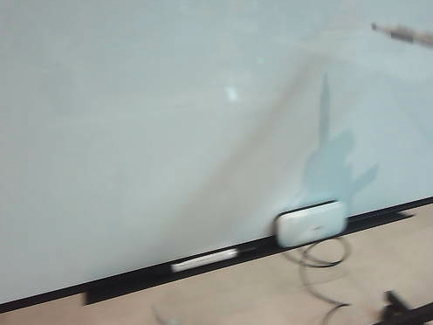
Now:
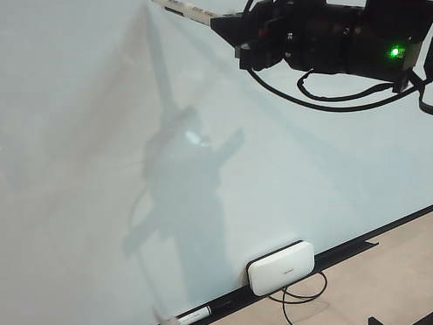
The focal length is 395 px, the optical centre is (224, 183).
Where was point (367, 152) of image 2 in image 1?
[419, 120]
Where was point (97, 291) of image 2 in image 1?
[132, 217]
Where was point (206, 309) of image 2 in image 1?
[230, 252]
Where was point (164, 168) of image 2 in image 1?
[210, 106]
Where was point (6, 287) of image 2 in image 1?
[50, 200]
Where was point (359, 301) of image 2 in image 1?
[378, 274]
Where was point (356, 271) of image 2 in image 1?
[381, 245]
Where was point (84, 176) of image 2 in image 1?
[132, 104]
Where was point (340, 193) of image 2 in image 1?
[382, 159]
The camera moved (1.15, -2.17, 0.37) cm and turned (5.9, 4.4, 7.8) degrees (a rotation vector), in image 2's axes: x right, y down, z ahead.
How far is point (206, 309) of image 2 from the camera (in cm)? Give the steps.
Same point in image 1: (230, 252)
Lens distortion: small
With the camera's turn undone = (230, 252) rotated by (-5.9, -4.4, -7.8) degrees = (212, 295)
Disparity in y = 295 - 309 = -14 px
Pixels from centre = 295 - 183 = 112 px
Depth = (focal length * move down - pixels from centre * move ahead) / disparity = (395 * (-2.17) - 112 * 0.37) / (-14) = (-857.15 - 41.44) / (-14) = -898.59 / (-14) = 64.2 cm
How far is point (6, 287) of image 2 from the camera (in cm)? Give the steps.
Same point in image 1: (50, 200)
Lens distortion: small
With the camera's turn undone = (50, 200) rotated by (-5.9, -4.4, -7.8) degrees = (17, 269)
Disparity in y = 269 - 287 = -18 px
Pixels from centre = 269 - 183 = 86 px
Depth = (focal length * move down - pixels from centre * move ahead) / disparity = (395 * (-2.17) - 86 * 0.37) / (-18) = (-857.15 - 31.82) / (-18) = -888.97 / (-18) = 49.4 cm
